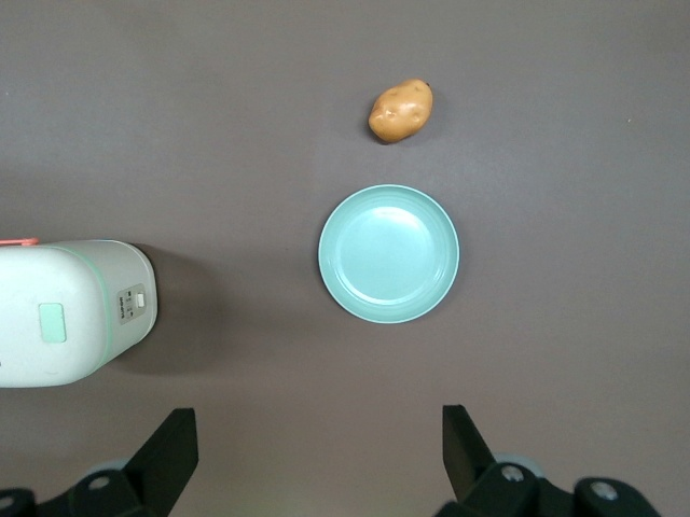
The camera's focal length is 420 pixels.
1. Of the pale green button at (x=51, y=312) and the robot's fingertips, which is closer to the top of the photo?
the pale green button at (x=51, y=312)
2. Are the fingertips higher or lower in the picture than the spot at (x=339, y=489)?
higher
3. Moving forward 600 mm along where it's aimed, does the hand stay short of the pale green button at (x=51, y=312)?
no
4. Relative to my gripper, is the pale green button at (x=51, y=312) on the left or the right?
left
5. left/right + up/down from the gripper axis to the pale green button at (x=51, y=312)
left by 317 mm, down by 42 mm
